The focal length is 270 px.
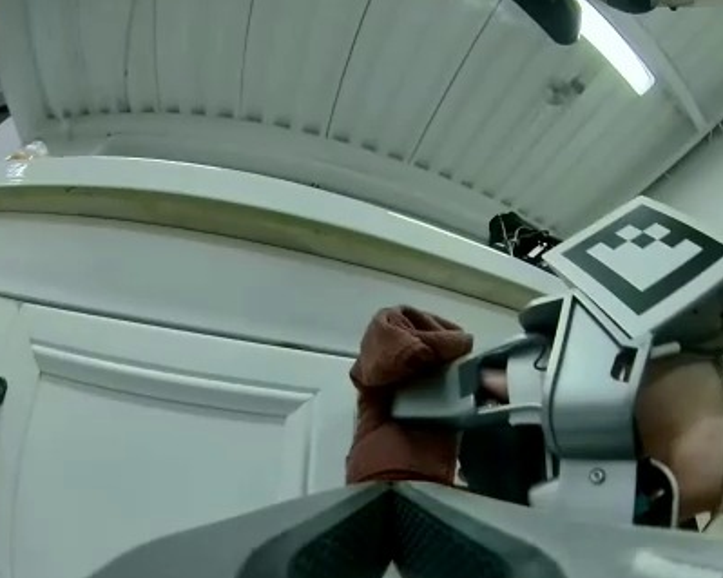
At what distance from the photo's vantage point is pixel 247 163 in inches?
81.19

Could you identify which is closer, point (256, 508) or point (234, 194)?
point (256, 508)

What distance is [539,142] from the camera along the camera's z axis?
1865 mm

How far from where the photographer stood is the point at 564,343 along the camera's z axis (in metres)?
0.083

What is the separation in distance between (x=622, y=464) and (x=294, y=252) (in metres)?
0.266

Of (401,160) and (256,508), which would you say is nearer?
(256,508)

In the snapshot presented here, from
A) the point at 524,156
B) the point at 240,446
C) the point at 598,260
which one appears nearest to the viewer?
the point at 598,260

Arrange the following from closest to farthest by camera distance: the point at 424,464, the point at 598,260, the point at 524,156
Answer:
the point at 598,260, the point at 424,464, the point at 524,156

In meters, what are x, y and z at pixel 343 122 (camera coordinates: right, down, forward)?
(-0.151, -1.297, 2.035)

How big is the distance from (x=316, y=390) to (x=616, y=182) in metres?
3.152

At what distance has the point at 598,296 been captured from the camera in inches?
3.25

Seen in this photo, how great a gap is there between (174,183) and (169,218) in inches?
1.22

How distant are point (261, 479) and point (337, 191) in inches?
89.14

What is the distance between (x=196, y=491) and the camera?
129 millimetres

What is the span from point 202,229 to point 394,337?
0.681 feet

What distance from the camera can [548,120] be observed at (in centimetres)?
171.9

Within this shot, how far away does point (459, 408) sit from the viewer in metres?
0.115

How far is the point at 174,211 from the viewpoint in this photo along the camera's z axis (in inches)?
8.74

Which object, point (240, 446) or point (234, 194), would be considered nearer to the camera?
point (240, 446)

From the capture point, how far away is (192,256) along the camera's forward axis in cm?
22.2

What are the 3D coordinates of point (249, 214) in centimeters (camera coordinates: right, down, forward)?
(-9.6, -6.6, 23.1)

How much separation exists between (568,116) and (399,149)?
4.392 feet

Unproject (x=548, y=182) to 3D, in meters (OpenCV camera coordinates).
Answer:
(1.611, -1.016, 2.107)
